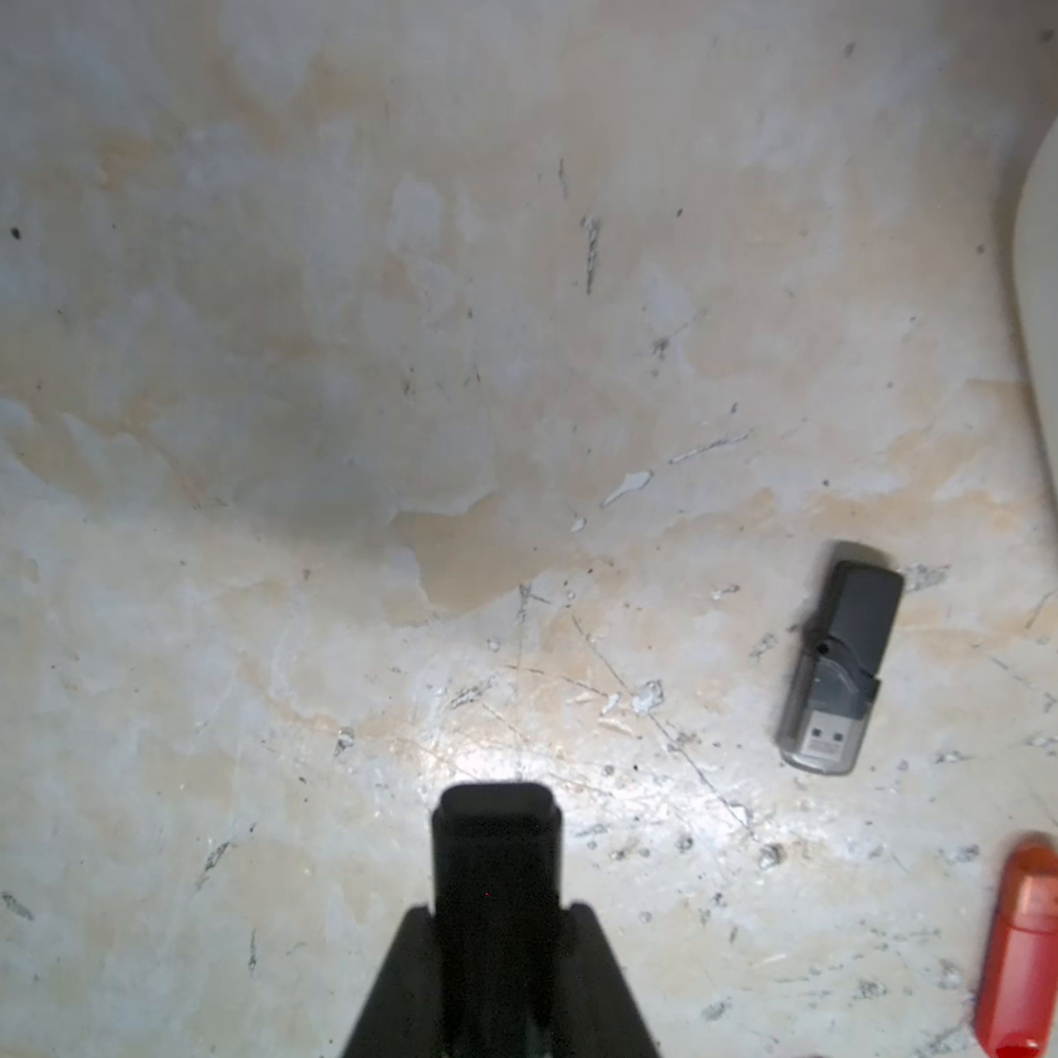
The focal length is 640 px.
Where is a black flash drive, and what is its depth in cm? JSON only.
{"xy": [838, 667], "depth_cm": 16.6}
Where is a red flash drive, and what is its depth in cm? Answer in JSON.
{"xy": [1028, 944], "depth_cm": 18.0}
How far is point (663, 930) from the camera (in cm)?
19.0
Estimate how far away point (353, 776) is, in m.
0.183
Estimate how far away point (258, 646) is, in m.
0.177
